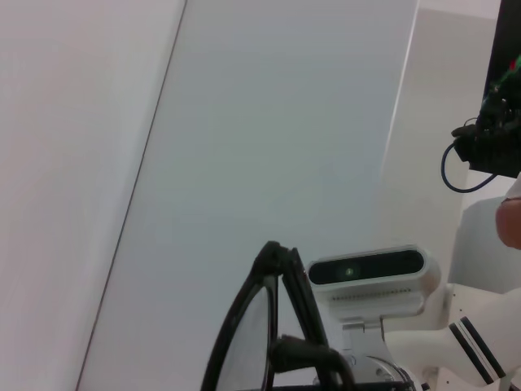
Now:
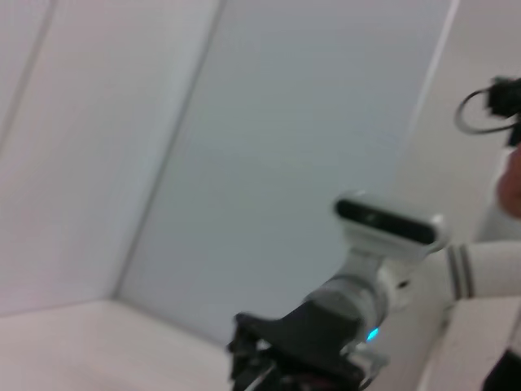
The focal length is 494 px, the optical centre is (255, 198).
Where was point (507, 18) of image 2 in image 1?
[450, 46]
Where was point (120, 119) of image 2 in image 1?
[64, 190]
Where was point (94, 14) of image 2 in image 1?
[20, 76]
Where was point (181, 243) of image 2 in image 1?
[150, 320]
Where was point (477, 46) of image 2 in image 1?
[425, 75]
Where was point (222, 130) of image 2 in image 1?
[183, 188]
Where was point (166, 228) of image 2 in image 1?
[131, 305]
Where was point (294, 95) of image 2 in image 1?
[256, 142]
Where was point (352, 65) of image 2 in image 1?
[313, 105]
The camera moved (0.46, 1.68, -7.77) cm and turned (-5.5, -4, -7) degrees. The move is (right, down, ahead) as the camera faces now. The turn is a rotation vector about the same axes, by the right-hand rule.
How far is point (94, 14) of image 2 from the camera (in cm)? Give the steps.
Match in image 1: (20, 76)
Lens distortion: small
Without the rotation = (20, 76) rotated by (5.5, 4, 7) degrees = (74, 3)
Parallax in x = 74 - 94 = -20 px
Pixels from centre = 74 - 255 = -181 px
Depth = (focal length * move right - pixels from centre * move ahead) / parallax = (494 * 0.46 - (-181) * (-7.77)) / (-20) = (227.24 - 1406.37) / (-20) = -1179.13 / (-20) = 59.0 cm
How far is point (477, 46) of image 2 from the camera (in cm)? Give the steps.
Match in image 1: (425, 75)
Lens distortion: small
Without the rotation = (425, 75) rotated by (5.5, 4, 7) degrees = (488, 44)
Parallax in x = 488 - 477 = 11 px
Pixels from centre = 488 - 255 = 233 px
Depth = (focal length * move right - pixels from centre * move ahead) / parallax = (494 * 0.46 - 233 * (-7.77)) / 11 = (227.24 - (-1810.41)) / 11 = 2037.65 / 11 = 185.2 cm
